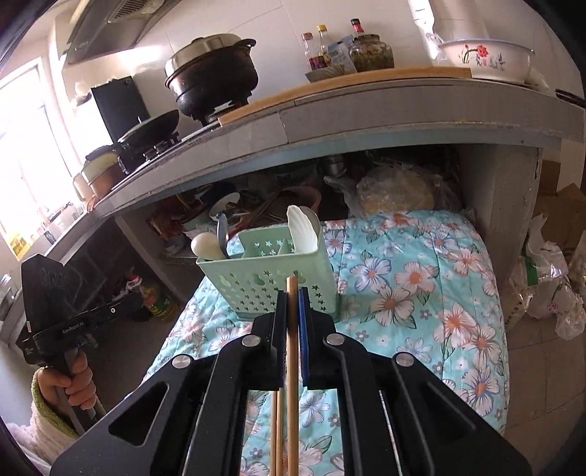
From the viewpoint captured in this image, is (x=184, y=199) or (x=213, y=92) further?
(x=184, y=199)

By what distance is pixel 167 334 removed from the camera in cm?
106.5

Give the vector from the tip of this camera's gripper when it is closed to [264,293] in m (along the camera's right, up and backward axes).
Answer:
(-0.039, -0.038, -0.189)

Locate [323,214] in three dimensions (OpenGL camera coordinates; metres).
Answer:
(0.104, 0.087, -0.704)

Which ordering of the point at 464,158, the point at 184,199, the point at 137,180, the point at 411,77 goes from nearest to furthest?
the point at 411,77 < the point at 464,158 < the point at 137,180 < the point at 184,199

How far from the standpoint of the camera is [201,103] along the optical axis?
508mm

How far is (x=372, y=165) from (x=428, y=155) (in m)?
0.216

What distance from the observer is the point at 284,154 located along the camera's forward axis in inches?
15.64

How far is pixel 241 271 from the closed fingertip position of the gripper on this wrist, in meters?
0.179

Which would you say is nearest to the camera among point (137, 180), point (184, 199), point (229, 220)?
point (137, 180)

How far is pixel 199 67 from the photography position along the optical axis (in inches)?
16.94

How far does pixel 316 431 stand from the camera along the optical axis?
19.8 cm

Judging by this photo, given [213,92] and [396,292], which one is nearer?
[396,292]

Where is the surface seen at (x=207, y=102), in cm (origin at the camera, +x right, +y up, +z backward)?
(-23.3, 39.0, -51.1)

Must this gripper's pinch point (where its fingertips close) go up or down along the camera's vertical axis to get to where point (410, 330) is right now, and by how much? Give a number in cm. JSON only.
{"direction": "down", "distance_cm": 8.1}

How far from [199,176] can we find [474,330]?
58.2 cm

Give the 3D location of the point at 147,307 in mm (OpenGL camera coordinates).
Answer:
(-817, -372, -1062)

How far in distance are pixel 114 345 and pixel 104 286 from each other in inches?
16.54

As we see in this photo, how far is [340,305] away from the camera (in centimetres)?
33.8

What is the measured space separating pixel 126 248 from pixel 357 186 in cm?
152.2

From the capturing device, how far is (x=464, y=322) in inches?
8.57

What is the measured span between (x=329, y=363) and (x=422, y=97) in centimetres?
33.3

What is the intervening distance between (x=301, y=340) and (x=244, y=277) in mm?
229

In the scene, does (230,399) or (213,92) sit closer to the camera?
(230,399)

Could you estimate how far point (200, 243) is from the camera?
0.357 meters

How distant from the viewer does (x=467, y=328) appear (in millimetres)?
209

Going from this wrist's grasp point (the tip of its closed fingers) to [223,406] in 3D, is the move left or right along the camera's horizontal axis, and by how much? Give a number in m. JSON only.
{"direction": "left", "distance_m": 0.020}
